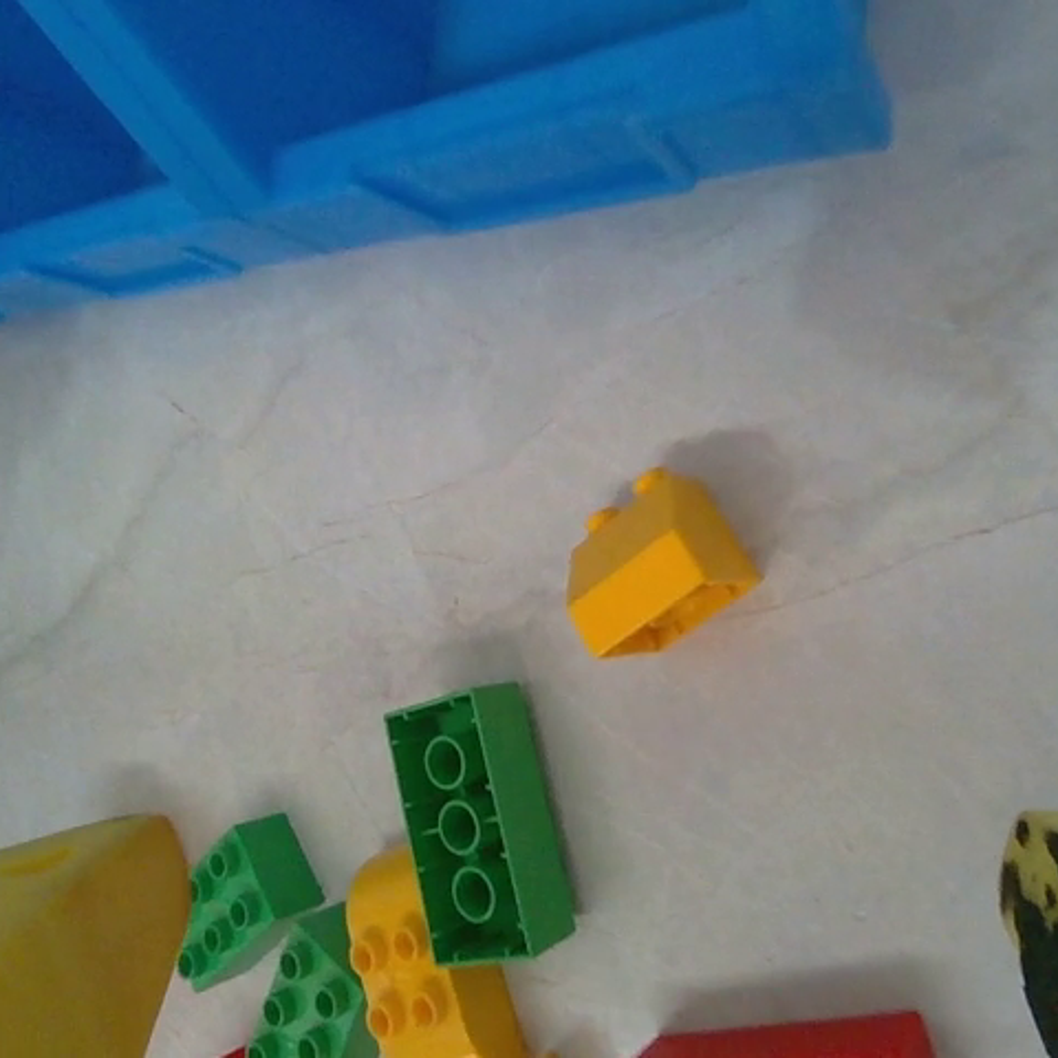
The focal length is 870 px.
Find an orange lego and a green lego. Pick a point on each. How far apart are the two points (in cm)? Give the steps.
Orange lego: pixel (660, 563), depth: about 17.5 cm
Green lego: pixel (497, 893), depth: about 20.5 cm
Difference in the image plane: about 8.8 cm
Depth difference = 20.5 - 17.5 = 3.0 cm
Straight-line distance = sqrt(difference in the image plane^2 + depth difference^2) = sqrt(8.8^2 + 3.0^2) = 9.3 cm
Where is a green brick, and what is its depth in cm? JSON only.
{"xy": [311, 1012], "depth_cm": 24.0}
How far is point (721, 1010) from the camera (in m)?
0.196
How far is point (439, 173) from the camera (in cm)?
19.2
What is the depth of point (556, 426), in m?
0.229
